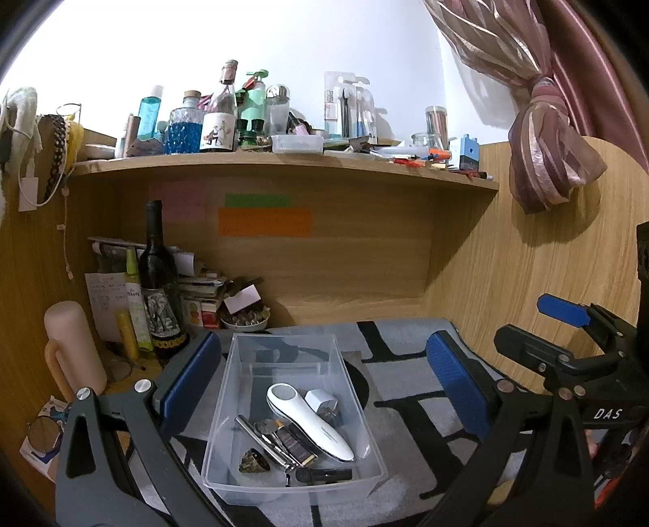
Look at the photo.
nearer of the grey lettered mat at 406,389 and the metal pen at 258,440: the metal pen
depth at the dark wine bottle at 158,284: 12.7 in
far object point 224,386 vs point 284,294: point 284,294
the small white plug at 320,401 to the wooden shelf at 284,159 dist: 12.4 in
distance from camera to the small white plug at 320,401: 11.3 in
